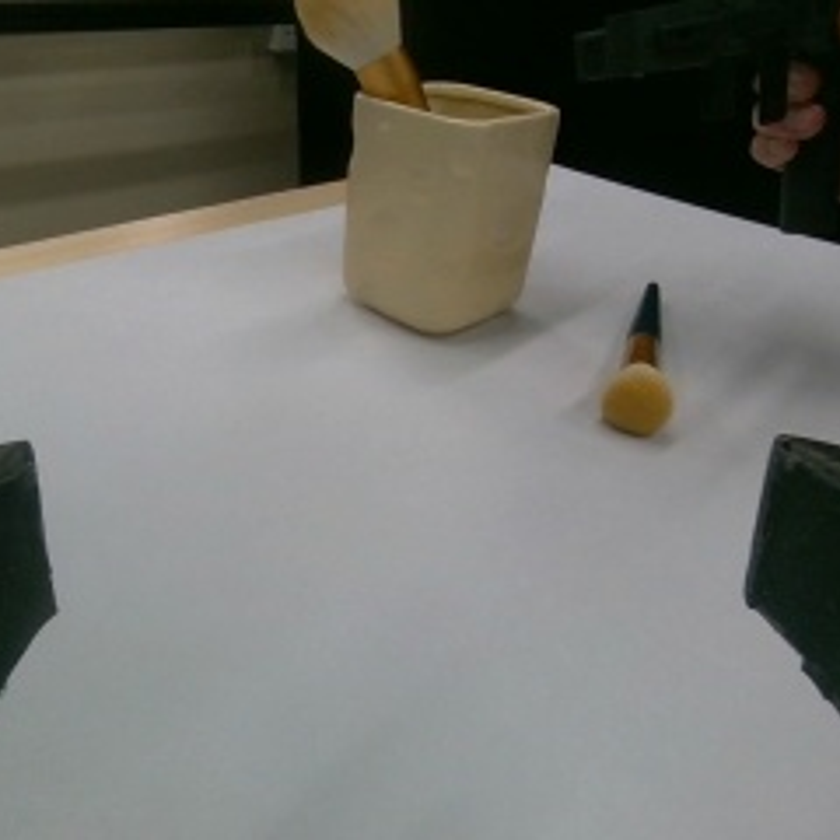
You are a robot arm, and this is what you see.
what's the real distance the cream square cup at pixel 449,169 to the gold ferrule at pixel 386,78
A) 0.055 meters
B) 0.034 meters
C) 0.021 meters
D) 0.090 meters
A) 0.055 meters
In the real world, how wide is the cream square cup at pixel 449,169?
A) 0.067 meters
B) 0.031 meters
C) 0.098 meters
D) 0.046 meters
C) 0.098 meters
